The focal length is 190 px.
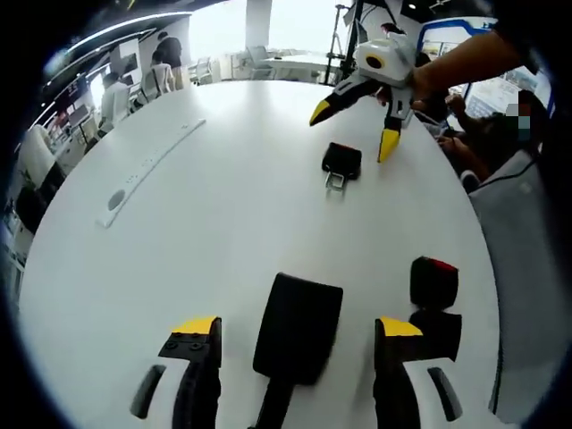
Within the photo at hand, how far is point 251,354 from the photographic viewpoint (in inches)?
4.92

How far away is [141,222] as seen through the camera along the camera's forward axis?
18.6cm

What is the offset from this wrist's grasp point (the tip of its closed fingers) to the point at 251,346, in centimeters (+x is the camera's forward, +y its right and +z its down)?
(1.3, -3.9, 3.6)

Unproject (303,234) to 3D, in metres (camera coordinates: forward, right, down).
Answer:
(0.192, 0.008, 0.005)

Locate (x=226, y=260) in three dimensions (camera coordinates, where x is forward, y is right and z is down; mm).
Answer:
(170, -65, 30)

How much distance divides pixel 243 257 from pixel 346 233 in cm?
10.8

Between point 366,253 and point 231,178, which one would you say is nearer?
point 366,253

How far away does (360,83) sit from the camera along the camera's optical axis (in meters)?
0.211

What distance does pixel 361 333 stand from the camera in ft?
0.456

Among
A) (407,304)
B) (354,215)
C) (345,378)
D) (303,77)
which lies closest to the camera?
(345,378)

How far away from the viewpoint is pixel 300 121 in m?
0.344

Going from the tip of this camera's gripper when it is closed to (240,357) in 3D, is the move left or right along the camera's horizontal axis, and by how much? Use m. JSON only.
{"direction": "left", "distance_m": 0.047}

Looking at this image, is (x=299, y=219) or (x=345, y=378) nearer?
(x=345, y=378)

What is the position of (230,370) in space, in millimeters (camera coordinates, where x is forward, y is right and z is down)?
(115, -52, 114)

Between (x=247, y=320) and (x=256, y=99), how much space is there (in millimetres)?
530

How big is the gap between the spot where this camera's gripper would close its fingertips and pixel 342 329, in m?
0.052

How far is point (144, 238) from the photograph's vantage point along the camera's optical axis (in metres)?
0.174

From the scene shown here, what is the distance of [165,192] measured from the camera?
0.216 m

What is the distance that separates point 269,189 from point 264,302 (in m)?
0.134

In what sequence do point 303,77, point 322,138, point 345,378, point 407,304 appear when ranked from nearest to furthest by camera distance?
point 345,378 < point 407,304 < point 322,138 < point 303,77

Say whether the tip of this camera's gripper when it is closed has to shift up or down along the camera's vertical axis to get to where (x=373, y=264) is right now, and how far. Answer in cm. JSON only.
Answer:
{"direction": "up", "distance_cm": 2.3}

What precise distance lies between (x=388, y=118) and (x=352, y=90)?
0.072 metres

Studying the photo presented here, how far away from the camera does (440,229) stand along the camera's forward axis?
0.211 meters

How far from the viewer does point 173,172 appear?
9.43 inches

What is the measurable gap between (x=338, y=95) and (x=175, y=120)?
0.414 meters

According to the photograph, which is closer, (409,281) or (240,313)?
(240,313)

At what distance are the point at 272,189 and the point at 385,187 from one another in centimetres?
15.9
